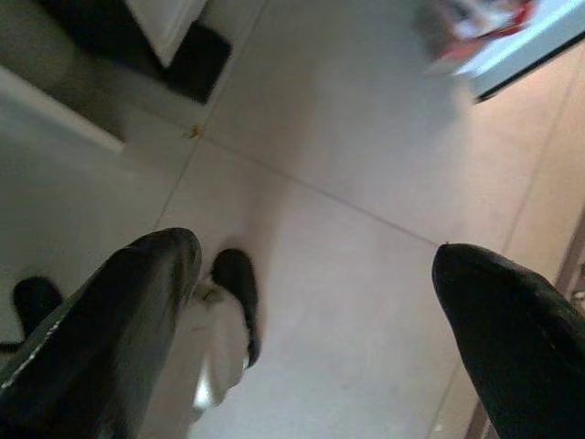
How far from the camera would you say pixel 232,58 is? I need it in millimetres. A rough figure will do. Just the number.
=> 626
Can you estimate how far pixel 478,149 is from pixel 260,40? I need it in millimetres. A rough figure will do. Just the number.
=> 423
Is pixel 515,351 more in the foreground than pixel 275,268?
=> yes
Would you say pixel 260,40 lies more than 500mm from where the camera is?
=> yes
Which is at less depth: pixel 556,310 or pixel 264,407?
=> pixel 556,310
Pixel 478,149 is how far from the camera? I need it in millimetres. A rough figure will do. Just the number.
=> 646
What's the 3D distance pixel 232,58 to pixel 556,310? I need it in millimetres. A rough figure will do. Just the number.
=> 646
